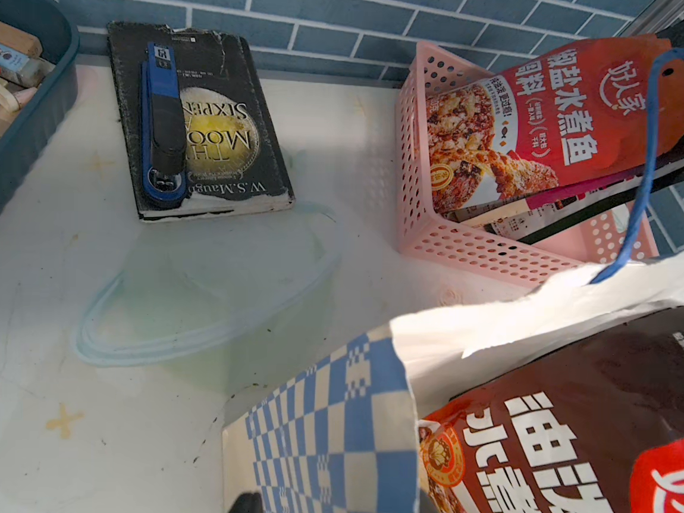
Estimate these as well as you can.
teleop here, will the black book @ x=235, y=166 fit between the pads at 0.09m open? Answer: no
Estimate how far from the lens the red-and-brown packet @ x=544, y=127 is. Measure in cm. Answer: approximately 41.3cm
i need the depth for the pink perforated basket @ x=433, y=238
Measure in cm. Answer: approximately 43.0cm
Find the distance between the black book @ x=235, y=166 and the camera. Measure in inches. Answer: approximately 15.8in
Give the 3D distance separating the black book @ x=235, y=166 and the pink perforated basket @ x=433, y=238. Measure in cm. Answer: approximately 21.9cm
